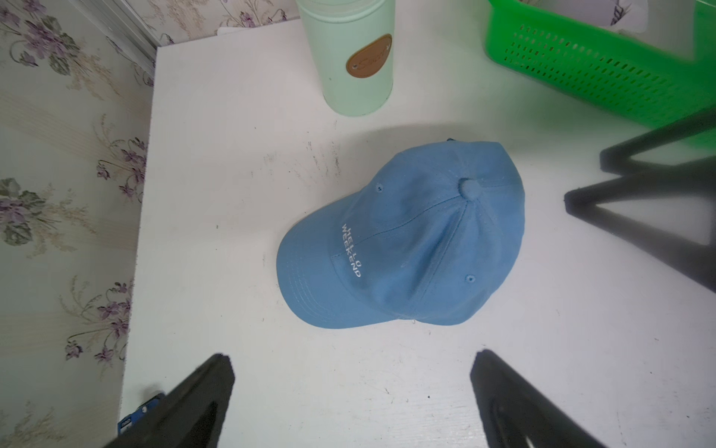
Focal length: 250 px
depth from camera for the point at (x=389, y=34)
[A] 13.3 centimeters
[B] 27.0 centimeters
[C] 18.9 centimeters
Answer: [B]
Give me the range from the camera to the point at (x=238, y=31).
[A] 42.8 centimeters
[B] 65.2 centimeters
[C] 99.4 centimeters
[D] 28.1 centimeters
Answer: [A]
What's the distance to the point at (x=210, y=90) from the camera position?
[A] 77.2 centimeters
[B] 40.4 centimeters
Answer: [B]
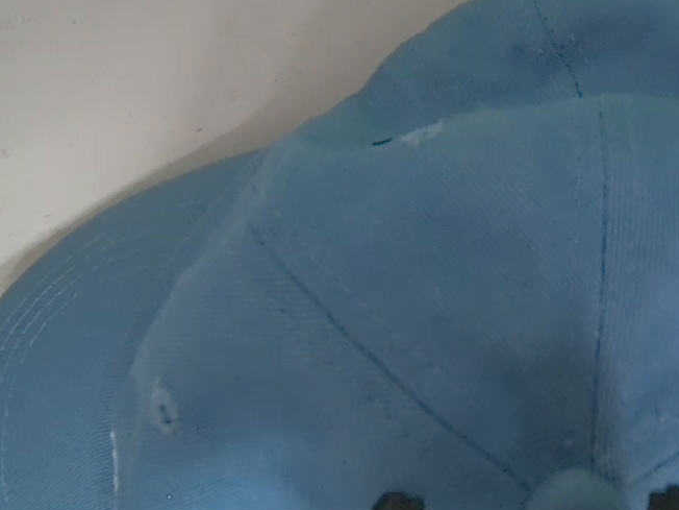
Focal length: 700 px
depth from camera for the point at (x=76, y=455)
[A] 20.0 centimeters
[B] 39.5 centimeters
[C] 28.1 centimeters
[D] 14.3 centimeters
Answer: [C]
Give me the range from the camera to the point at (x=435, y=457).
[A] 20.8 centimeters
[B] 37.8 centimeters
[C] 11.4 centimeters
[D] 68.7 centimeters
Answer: [C]
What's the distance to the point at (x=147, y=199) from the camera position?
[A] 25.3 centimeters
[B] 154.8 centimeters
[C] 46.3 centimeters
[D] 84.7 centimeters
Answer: [A]
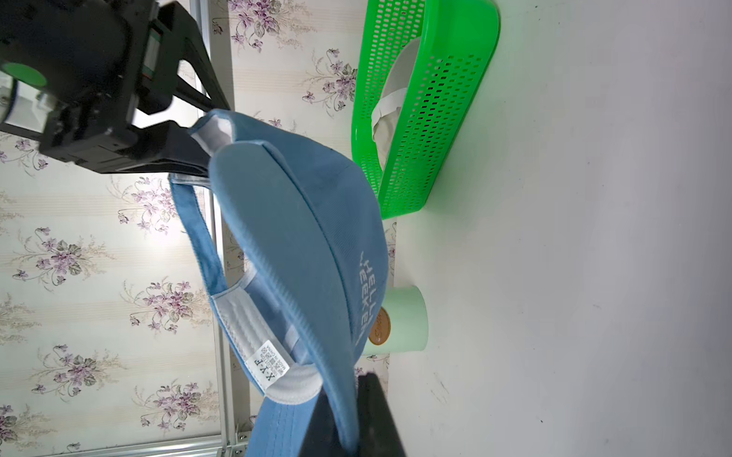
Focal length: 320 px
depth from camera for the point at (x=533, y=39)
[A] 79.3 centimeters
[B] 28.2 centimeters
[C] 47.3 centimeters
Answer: [B]
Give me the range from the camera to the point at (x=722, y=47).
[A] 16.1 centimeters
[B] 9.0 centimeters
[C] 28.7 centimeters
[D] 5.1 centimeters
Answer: [A]
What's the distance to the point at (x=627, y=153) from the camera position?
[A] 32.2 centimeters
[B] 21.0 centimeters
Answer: [B]
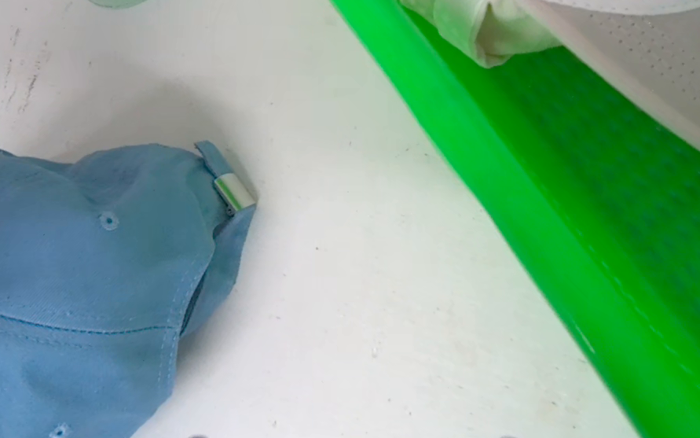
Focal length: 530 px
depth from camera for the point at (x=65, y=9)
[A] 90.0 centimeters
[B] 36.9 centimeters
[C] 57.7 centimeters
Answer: [B]
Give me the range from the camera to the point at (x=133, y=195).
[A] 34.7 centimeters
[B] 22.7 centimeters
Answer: [B]
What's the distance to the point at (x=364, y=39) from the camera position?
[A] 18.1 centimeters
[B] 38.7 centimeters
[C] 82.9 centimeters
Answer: [A]
